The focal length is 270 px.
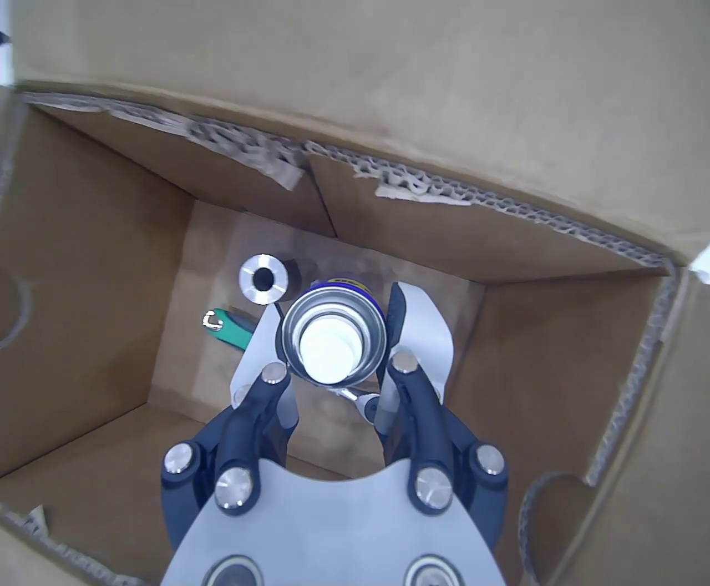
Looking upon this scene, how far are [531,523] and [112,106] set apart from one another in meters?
0.269

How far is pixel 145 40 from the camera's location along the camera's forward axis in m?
0.088

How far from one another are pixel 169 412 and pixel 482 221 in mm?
327

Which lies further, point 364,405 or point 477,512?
point 364,405

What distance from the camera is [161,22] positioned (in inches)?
3.33

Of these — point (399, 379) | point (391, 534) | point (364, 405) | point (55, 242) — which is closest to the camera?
point (391, 534)

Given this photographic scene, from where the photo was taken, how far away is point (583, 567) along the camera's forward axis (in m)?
0.092

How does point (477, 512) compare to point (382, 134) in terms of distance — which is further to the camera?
point (382, 134)

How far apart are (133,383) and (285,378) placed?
0.829ft

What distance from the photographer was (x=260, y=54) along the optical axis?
85 mm

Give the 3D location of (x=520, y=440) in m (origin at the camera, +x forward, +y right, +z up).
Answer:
(0.148, 0.101, -0.081)

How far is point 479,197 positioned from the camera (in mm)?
95

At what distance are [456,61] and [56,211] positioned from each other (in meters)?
0.219

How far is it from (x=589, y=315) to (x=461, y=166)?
98mm

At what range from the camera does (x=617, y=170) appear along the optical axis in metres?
0.079

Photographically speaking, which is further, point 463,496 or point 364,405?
point 364,405

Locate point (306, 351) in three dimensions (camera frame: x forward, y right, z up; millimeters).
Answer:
(95, -13, -20)

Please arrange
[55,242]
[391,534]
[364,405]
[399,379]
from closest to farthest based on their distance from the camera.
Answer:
[391,534] < [399,379] < [55,242] < [364,405]

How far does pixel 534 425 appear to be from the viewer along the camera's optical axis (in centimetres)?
14.0

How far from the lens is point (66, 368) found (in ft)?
0.603

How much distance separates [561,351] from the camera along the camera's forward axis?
0.440 ft

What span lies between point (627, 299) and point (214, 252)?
297 millimetres

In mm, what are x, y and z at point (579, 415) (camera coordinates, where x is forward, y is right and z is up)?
(112, 104, -52)
